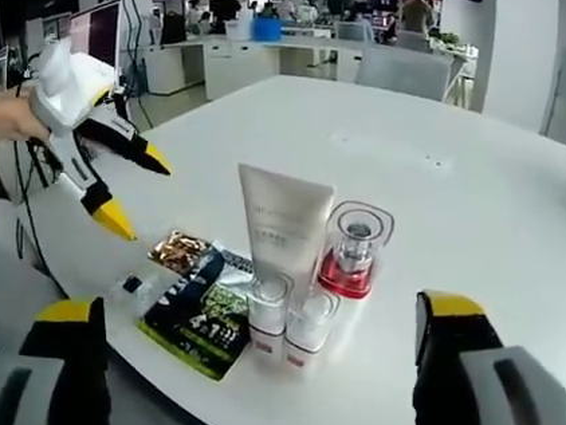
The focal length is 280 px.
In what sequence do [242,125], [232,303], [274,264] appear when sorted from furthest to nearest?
[242,125], [232,303], [274,264]

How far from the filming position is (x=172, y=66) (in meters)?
3.093

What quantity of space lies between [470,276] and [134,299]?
421mm

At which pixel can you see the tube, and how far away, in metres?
[282,220], 0.173 metres

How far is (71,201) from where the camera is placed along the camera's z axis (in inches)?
16.72

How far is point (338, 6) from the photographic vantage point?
395.0cm

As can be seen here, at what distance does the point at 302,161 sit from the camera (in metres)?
0.543

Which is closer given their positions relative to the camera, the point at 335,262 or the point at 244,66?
the point at 335,262

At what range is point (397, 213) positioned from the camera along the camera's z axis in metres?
0.418

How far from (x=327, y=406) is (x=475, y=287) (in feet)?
0.775

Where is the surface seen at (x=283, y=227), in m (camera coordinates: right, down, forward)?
(0.000, 0.009, 0.175)

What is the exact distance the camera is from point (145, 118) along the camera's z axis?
2.531m

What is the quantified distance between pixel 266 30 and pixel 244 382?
9.775 ft

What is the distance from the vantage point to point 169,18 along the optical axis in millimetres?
2748

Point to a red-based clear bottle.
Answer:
(350,251)

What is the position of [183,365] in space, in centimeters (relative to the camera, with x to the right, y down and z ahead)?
(-9.2, 15.3, 23.5)

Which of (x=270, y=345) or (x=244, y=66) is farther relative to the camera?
(x=244, y=66)

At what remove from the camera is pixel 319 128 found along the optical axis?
0.679m

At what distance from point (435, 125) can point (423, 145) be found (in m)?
0.183
